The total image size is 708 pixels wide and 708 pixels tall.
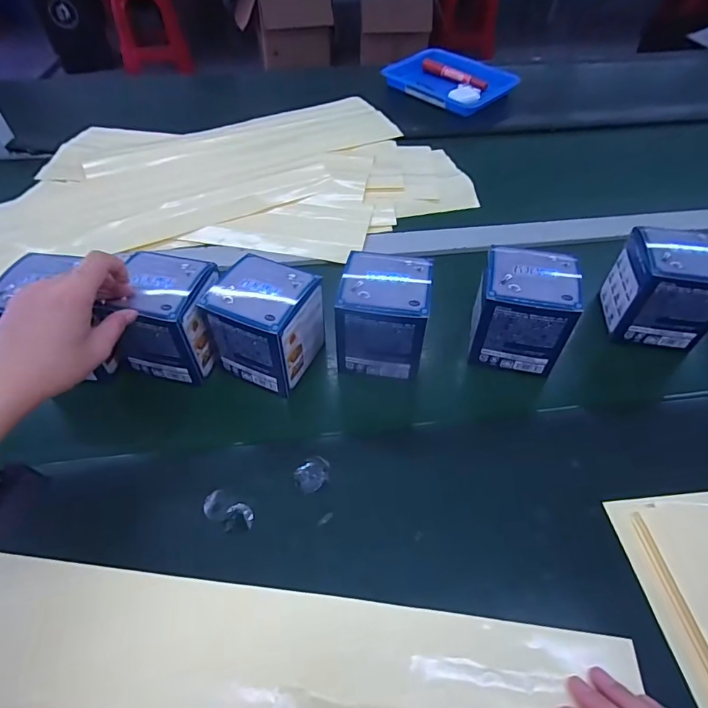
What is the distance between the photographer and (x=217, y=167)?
0.639m

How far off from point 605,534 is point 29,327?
0.441 metres

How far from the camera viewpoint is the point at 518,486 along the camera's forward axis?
36.6 cm

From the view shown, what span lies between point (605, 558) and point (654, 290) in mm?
247

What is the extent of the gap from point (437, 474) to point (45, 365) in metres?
0.310

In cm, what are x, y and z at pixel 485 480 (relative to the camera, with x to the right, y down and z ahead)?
(11.3, 10.9, 37.5)

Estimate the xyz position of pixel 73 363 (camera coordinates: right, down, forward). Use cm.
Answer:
(-19.5, 0.7, 30.5)

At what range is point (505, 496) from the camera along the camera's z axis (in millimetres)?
361

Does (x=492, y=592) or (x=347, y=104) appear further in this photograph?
(x=347, y=104)

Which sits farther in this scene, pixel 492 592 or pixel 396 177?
pixel 396 177

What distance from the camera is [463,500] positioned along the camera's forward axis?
359mm

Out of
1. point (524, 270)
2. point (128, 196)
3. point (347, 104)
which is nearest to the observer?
point (524, 270)

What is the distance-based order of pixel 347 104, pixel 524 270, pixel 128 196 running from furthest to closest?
pixel 347 104
pixel 128 196
pixel 524 270

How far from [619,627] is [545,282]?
10.47 inches

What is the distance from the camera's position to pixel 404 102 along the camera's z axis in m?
0.804

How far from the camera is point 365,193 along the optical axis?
24.18 inches

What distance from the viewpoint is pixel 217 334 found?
15.77 inches

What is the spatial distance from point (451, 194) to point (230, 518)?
1.670ft

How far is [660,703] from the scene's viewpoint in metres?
0.270

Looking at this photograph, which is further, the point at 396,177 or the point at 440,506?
the point at 396,177

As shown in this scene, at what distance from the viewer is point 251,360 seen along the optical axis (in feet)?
1.324

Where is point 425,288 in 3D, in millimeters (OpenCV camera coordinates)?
(62, -57, 381)

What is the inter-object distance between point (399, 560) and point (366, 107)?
0.775 metres
